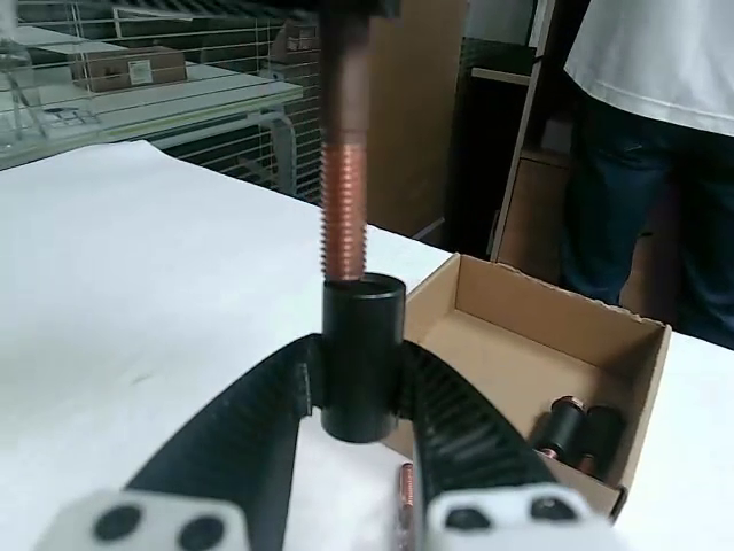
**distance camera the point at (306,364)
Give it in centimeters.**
12.7 centimeters.

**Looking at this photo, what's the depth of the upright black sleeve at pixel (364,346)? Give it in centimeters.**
12.4 centimeters.

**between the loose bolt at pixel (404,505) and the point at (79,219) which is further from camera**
The point at (79,219).

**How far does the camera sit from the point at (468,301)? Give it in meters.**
0.423 meters.

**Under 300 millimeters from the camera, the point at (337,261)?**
Yes.

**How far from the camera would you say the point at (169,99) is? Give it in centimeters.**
101.5 centimeters.

